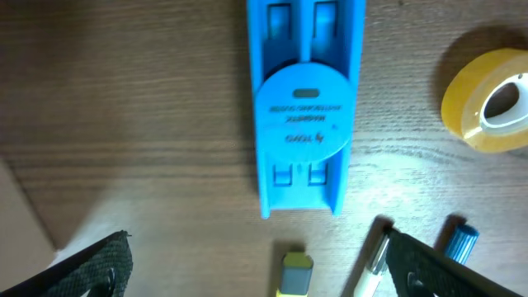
Say someone nudges the yellow tape roll at pixel (496, 134) straight away from the middle of the picture. Would it slide right or left?
Right.

If the camera had to face away from the yellow tape roll at pixel (496, 134), which way would it rotate, right or left?
Left.

